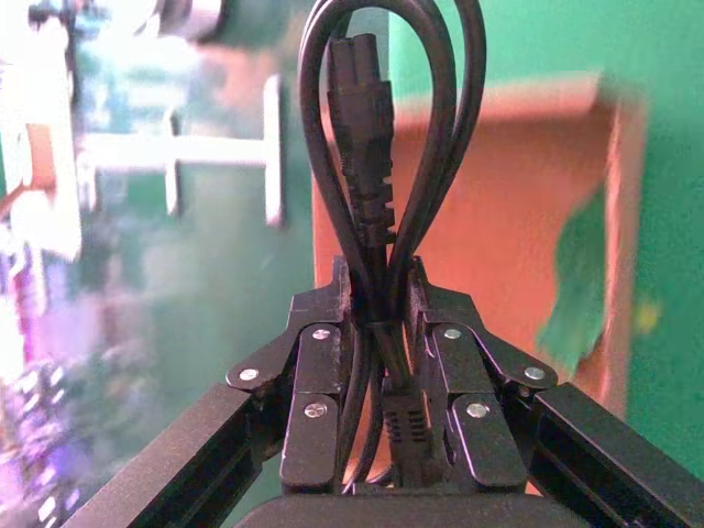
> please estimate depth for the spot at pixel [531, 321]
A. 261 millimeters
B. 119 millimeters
A. 261 millimeters
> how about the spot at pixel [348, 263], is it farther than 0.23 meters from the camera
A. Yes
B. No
B. No
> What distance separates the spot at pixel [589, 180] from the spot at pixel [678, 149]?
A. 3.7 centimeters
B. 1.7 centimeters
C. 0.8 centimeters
A. 3.7 centimeters
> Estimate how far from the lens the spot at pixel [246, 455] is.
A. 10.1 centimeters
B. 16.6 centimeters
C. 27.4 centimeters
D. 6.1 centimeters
A. 10.1 centimeters
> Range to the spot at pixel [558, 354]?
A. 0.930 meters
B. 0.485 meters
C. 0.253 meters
C. 0.253 meters
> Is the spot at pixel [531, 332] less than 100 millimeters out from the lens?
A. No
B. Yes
A. No
